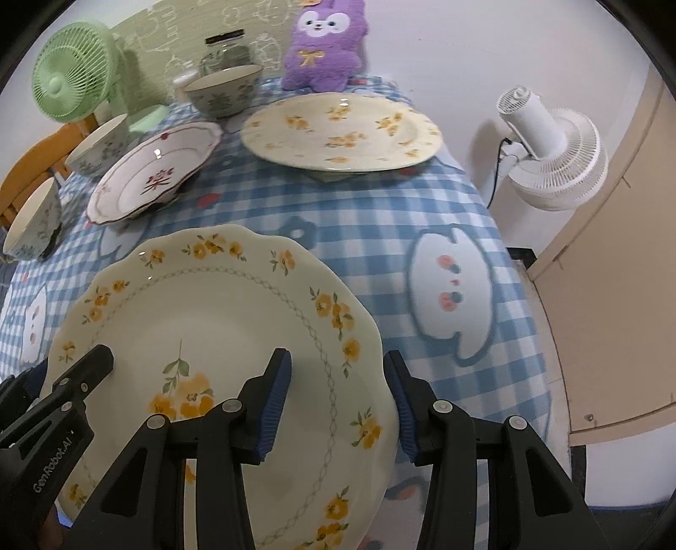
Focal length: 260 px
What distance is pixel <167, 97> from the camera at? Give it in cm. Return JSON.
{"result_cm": 37.1}
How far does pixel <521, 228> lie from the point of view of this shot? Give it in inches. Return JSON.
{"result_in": 34.9}
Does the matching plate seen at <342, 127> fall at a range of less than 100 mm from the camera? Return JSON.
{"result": false}
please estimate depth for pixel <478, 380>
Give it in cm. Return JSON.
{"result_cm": 13.6}
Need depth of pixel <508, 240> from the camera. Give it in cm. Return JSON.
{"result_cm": 96.6}
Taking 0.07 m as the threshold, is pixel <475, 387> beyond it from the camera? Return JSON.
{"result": true}
